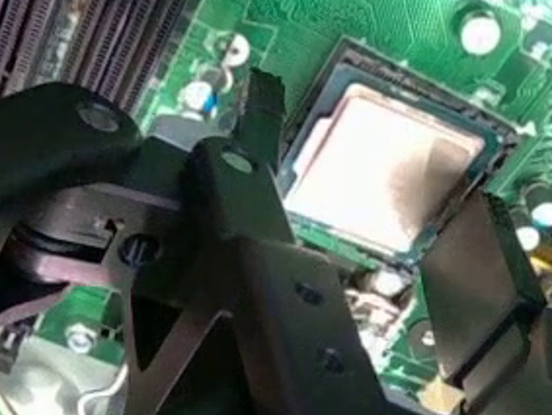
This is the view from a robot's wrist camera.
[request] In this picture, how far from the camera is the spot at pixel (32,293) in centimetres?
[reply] 10.8 cm
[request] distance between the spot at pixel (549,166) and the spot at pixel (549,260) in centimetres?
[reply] 2.2 cm
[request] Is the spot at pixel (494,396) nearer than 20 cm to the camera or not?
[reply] Yes
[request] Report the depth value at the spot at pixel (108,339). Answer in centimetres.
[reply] 19.8 cm
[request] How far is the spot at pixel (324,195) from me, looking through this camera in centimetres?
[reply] 16.2 cm
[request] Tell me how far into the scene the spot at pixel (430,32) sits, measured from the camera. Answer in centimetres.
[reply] 14.5 cm
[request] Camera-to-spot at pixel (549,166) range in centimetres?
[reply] 16.1 cm
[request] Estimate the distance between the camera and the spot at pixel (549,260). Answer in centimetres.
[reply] 16.9 cm
